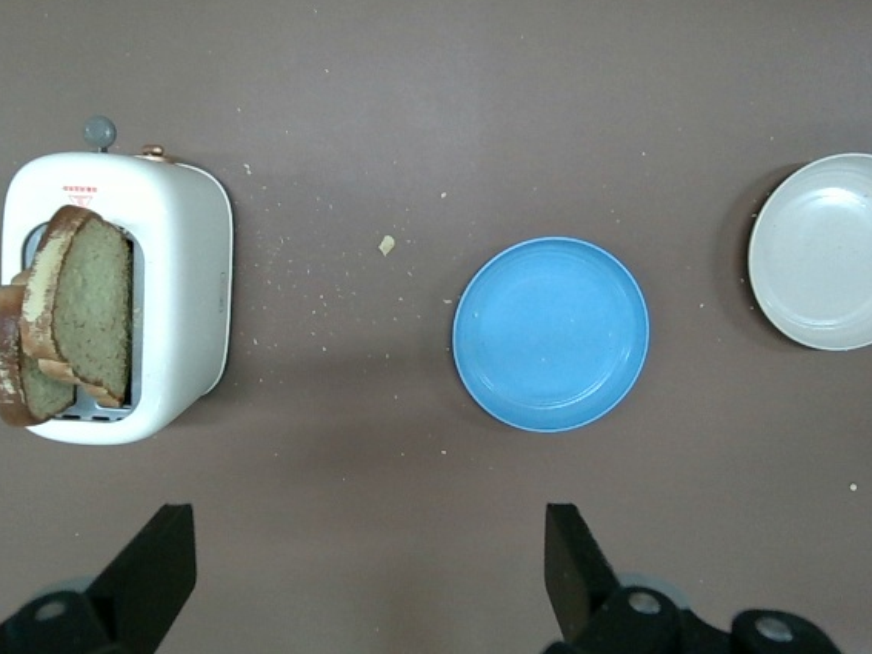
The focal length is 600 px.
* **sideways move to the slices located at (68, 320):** Left 20.1 centimetres
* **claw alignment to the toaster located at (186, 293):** Left 16.7 centimetres; up 3.4 centimetres
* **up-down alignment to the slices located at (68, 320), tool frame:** Up 2.6 centimetres
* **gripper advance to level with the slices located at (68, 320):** 20.5 centimetres
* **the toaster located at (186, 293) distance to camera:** 47.2 centimetres
